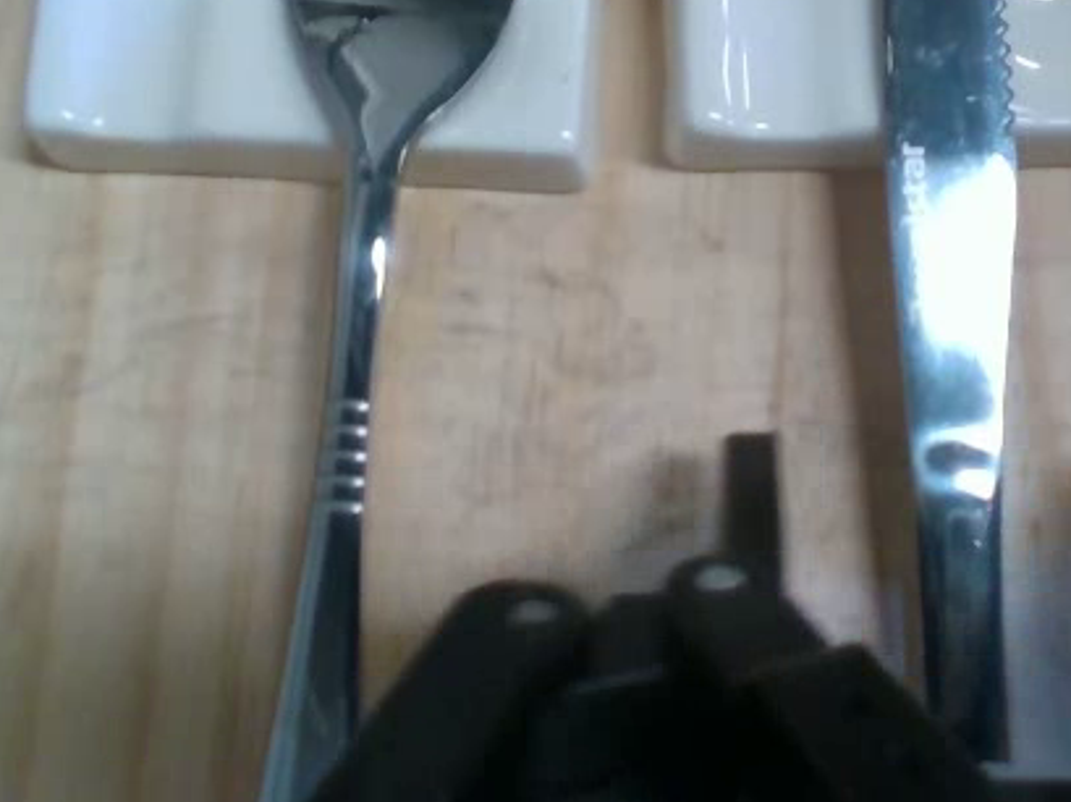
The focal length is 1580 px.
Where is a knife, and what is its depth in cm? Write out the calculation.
Location: (946, 35)
Edges: (888, 198), (1014, 193)
Apparent span = sqrt((1014 - 888)^2 + (198 - 193)^2) = 126 px
True span: about 1.7 cm
Distance from the camera = focal length * true span / apparent span = 1580 * 1.7 / 126 = 21.3 cm
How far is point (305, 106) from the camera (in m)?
0.213
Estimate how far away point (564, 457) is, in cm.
22.1
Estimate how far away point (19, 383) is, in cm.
22.0
